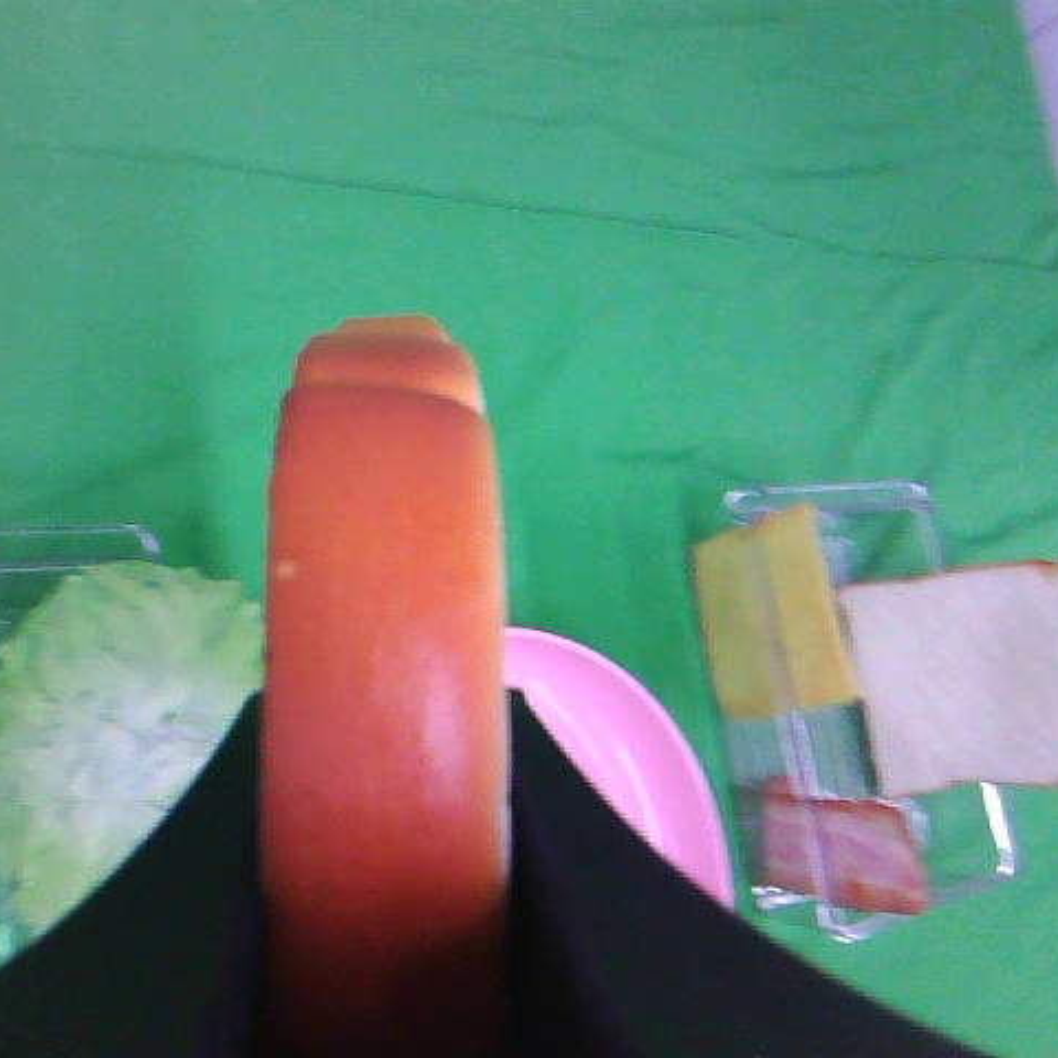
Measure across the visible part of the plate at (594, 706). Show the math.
True size ≈ 13.2 cm
Opposite edges: (524, 629), (729, 860)
Apparent size = √((729 − 524)² + (860 − 629)²) = 309 px
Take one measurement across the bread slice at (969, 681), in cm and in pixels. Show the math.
True size ≈ 9.7 cm
Opposite edges: (962, 569), (976, 778)
Apparent size = √((976 − 962)² + (778 − 569)²) = 209 px
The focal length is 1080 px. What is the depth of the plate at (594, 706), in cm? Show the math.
Distance from the camera = focal length × true size / apparent size = 1080 × 13.2 / 309 = 46.1 cm
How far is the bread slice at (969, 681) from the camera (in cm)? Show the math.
Distance from the camera = focal length × true size / apparent size = 1080 × 9.7 / 209 = 50.1 cm
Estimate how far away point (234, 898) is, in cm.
7.8
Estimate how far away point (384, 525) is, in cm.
8.4
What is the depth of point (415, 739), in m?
0.079
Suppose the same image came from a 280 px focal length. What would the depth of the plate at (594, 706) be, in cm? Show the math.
Distance from the camera = focal length × true size / apparent size = 280 × 13.2 / 309 = 12.0 cm
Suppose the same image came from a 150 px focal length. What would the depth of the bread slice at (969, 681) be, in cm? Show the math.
Distance from the camera = focal length × true size / apparent size = 150 × 9.7 / 209 = 7.0 cm
